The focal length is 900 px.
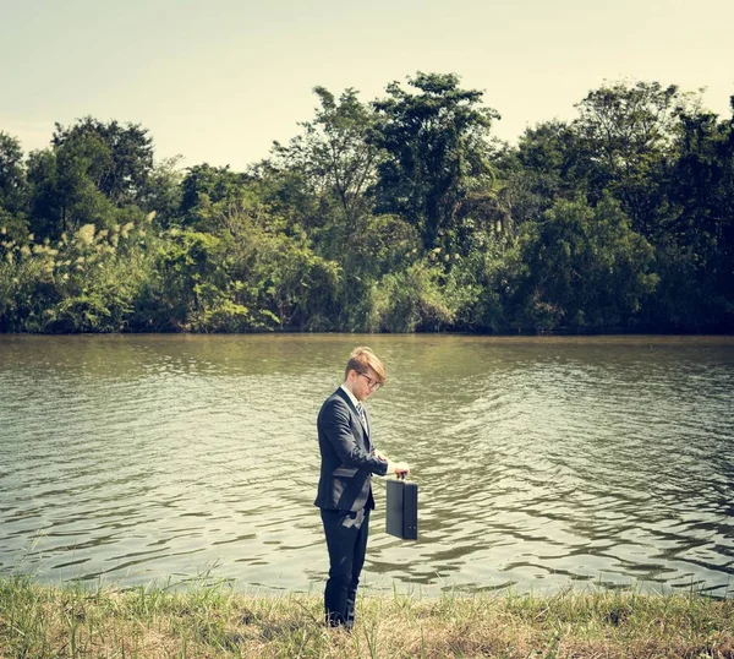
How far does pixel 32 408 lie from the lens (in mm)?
20969

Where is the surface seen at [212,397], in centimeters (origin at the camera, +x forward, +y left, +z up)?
(2367, 406, -178)

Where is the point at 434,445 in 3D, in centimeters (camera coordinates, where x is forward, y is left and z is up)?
(1716, -129, -220)

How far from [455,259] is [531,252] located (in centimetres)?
503

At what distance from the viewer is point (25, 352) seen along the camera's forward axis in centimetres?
3581

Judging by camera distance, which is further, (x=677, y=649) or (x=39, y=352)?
(x=39, y=352)

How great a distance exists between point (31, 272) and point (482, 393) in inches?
1257

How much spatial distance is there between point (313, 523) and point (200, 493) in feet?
8.23

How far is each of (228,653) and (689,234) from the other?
47.4 m

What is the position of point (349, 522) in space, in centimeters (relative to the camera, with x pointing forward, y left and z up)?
(602, 12, -129)

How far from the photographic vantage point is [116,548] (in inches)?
405

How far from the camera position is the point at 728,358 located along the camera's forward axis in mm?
32781

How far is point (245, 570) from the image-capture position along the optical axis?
9.51 meters

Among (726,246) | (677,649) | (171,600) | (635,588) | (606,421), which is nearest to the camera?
(677,649)

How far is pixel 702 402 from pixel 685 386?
3.01 metres

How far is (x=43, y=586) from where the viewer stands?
804 centimetres

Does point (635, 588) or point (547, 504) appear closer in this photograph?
point (635, 588)

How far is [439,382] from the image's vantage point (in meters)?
26.5

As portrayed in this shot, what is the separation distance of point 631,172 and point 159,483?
44520 mm

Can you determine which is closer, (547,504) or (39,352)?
(547,504)

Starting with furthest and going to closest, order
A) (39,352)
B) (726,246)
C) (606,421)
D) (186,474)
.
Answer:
(726,246)
(39,352)
(606,421)
(186,474)

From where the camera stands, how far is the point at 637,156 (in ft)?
172

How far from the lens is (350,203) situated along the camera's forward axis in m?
58.3
